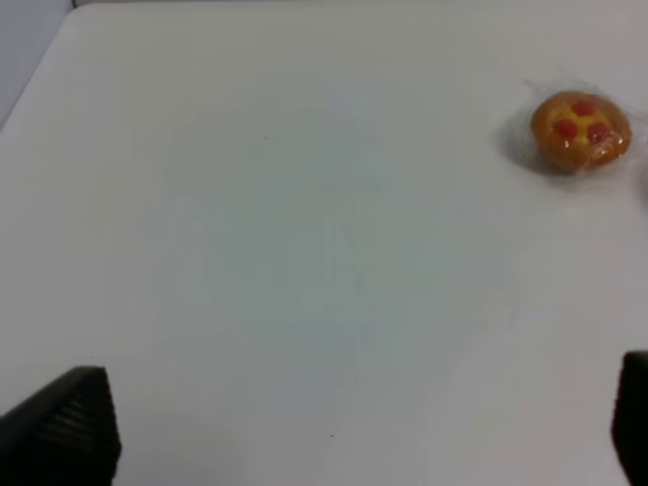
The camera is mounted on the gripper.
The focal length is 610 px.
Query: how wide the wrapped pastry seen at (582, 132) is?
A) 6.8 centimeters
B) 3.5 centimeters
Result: A) 6.8 centimeters
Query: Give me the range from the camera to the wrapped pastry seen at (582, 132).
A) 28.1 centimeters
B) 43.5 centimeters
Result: B) 43.5 centimeters
